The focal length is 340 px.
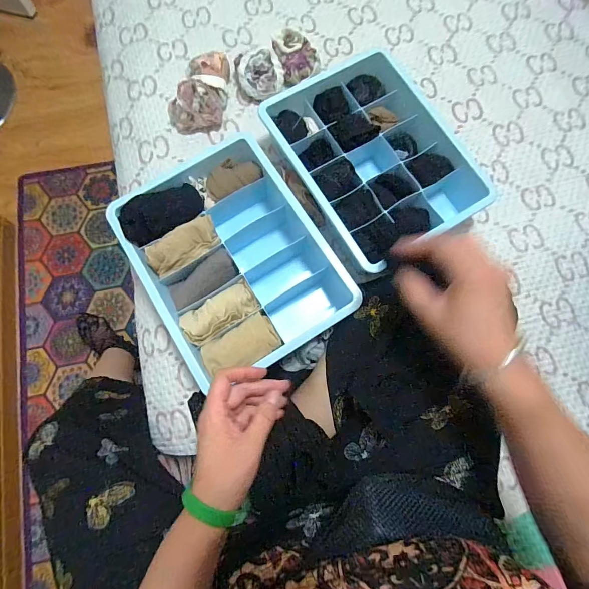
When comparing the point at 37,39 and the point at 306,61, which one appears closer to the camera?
the point at 306,61

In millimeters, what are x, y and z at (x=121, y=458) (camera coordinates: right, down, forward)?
(-232, 220, 455)

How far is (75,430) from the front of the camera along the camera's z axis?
49.6 cm

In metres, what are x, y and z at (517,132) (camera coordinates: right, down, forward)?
(0.385, -0.280, 0.585)

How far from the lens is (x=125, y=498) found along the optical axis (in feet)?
1.351

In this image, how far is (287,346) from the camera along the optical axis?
16.92 inches

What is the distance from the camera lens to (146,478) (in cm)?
42.4

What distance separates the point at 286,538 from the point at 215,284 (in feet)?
1.008

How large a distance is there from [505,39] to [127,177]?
0.726 meters

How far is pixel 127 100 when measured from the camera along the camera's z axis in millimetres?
587

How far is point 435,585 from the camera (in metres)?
0.216

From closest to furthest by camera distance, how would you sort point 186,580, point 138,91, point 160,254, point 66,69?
point 186,580 → point 160,254 → point 138,91 → point 66,69

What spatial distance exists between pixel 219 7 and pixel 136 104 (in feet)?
0.802

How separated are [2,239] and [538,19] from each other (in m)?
1.353

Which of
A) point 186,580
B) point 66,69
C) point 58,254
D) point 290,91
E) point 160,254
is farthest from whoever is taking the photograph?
point 66,69

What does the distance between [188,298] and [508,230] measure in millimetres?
511

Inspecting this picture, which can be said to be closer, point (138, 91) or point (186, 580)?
point (186, 580)

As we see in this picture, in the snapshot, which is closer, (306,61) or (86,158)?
(306,61)

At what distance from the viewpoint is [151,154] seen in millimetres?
565

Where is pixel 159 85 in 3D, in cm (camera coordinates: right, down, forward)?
(-23.3, -36.1, 58.6)

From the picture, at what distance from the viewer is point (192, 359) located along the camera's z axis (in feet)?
1.390

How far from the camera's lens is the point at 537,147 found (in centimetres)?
58.1

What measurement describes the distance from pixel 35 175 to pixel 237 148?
90.2cm
